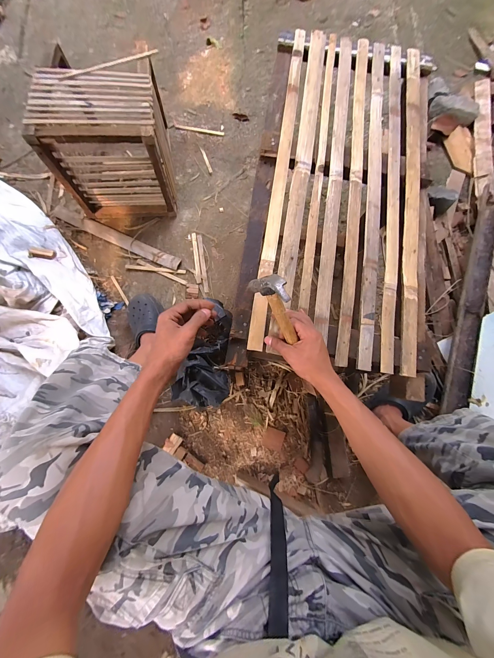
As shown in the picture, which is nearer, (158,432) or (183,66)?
(158,432)

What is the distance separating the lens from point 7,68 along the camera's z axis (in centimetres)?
98.8

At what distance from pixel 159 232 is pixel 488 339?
1.135 meters

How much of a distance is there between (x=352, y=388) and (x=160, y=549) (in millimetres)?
629

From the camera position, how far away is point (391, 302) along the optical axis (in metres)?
0.502

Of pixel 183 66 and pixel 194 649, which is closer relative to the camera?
pixel 194 649

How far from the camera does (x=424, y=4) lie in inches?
45.42

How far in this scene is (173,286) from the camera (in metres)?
0.844

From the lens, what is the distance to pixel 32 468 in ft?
0.955

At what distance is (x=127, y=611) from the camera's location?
322mm

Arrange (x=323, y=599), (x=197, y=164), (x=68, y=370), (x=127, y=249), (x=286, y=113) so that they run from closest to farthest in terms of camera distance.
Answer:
(x=323, y=599) < (x=68, y=370) < (x=286, y=113) < (x=127, y=249) < (x=197, y=164)

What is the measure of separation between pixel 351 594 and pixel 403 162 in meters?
0.804

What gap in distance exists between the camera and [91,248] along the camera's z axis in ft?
2.804

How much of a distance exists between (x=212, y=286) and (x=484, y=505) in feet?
2.589

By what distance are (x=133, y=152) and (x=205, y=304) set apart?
89.5 cm

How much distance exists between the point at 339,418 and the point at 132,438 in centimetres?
30.3

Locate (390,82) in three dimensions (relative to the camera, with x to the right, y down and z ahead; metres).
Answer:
(0.347, -0.598, 0.598)

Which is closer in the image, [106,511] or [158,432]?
[106,511]

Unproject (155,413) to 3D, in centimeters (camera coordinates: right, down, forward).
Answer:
(-28.7, 26.4, 77.2)

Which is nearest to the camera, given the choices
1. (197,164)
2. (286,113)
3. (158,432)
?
(286,113)

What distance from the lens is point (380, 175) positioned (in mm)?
545

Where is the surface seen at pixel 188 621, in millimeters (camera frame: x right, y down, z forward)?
(-77, 390, 329)

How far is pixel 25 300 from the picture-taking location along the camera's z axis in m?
0.725
